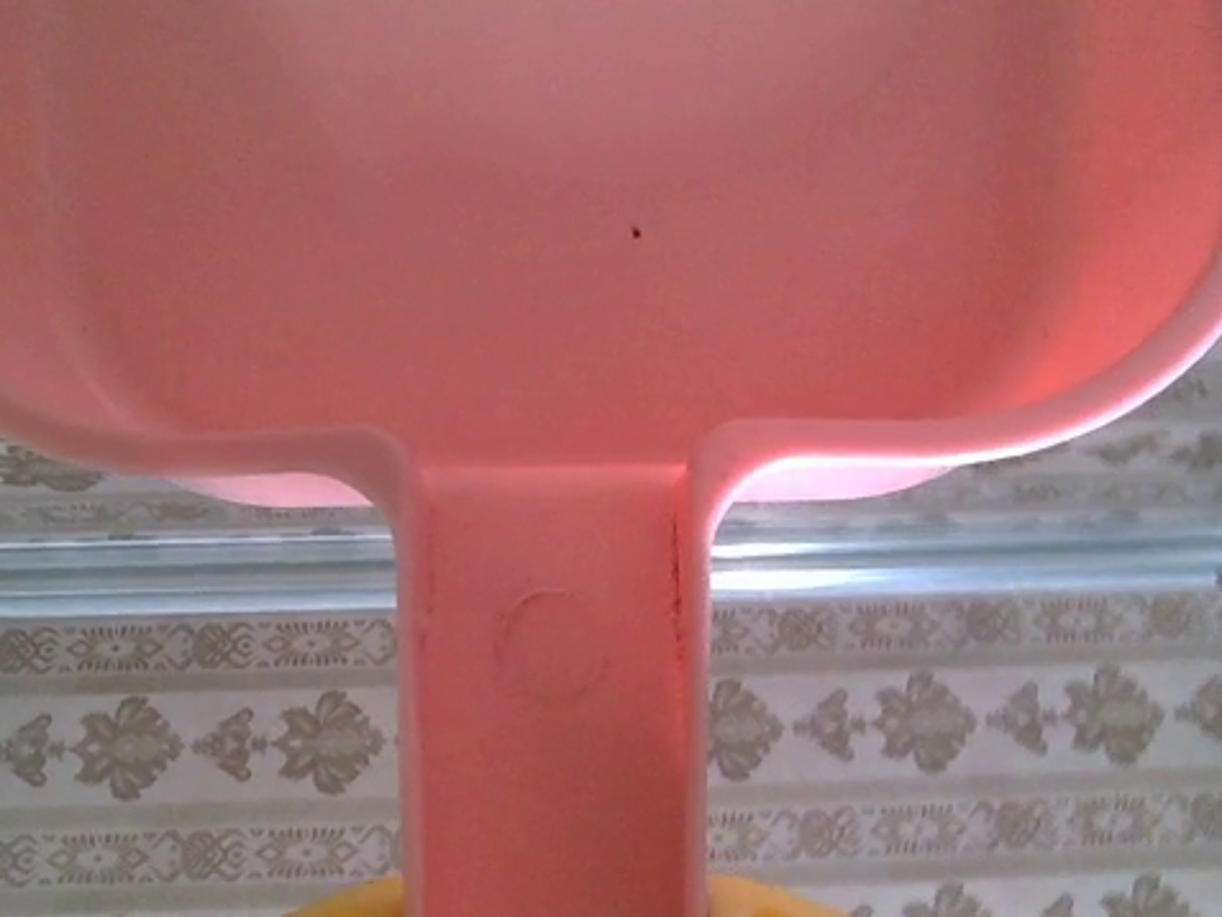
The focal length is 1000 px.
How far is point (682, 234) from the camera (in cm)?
11.9
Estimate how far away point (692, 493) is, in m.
0.08
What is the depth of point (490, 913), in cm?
7.8
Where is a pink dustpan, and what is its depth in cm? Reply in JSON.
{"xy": [541, 247], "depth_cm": 12.0}
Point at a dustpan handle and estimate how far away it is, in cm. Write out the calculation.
Position in the image: (554, 605)
Edge pixels: (406, 822), (703, 822)
Size in the image = 703 - 406 = 297 px
Actual size ~ 2.3 cm
Depth = focal length * actual size / size in the image = 1000 * 2.3 / 297 = 7.7 cm
